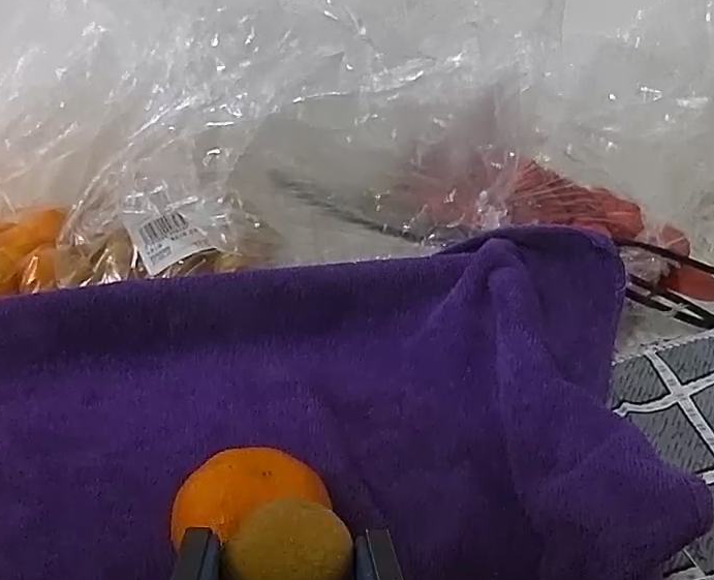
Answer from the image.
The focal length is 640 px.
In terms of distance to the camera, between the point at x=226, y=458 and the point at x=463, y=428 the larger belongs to the point at x=463, y=428.
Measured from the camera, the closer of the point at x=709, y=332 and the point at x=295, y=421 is the point at x=295, y=421.
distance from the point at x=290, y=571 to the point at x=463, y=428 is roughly one hundred seventeen millimetres
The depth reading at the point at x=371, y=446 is two hundred eight millimetres.
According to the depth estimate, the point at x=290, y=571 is one hundred four millimetres from the camera.
